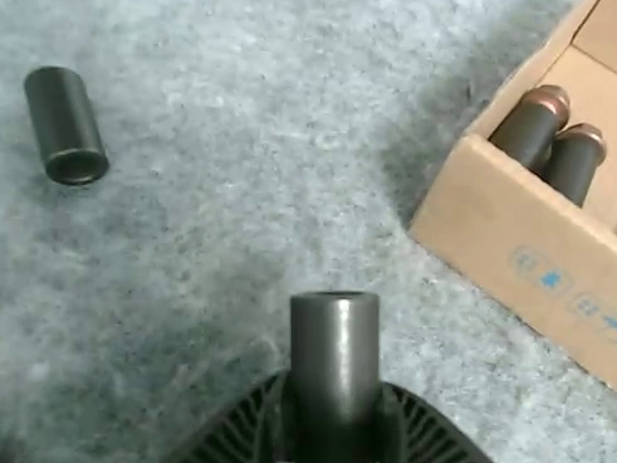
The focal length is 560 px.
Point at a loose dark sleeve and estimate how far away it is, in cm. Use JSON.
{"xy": [67, 125], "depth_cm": 17.0}
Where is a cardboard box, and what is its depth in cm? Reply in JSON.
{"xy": [578, 287], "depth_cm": 16.5}
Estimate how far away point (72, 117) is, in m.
0.172
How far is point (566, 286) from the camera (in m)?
0.168
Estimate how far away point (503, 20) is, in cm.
26.4
